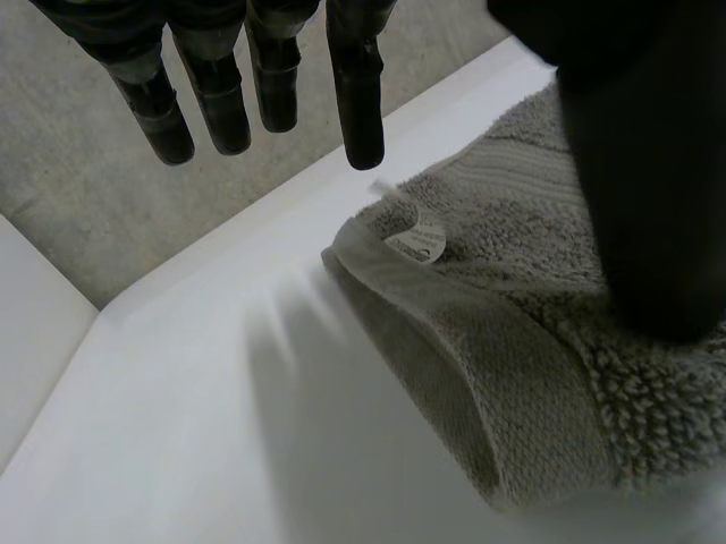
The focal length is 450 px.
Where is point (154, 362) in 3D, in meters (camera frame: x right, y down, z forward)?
(-0.143, 0.059, 0.304)

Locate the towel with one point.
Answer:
(546,340)

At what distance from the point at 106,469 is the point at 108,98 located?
422 millimetres

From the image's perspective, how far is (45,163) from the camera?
1.598 ft

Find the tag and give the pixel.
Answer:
(414,240)

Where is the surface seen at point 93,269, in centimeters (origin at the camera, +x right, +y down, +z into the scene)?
(-32.7, -0.8, 53.4)

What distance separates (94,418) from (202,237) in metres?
0.314

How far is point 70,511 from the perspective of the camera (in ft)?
0.686

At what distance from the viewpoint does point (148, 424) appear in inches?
9.35

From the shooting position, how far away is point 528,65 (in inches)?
18.00

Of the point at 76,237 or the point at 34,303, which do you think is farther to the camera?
the point at 76,237

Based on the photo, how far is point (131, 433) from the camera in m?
0.239

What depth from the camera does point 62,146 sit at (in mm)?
487

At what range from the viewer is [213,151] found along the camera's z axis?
1.755 feet

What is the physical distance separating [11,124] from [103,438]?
1.316 feet

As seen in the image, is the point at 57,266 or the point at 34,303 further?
the point at 57,266

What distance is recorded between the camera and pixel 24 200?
1.613 ft

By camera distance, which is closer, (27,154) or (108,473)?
(108,473)

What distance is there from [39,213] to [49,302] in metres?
0.117
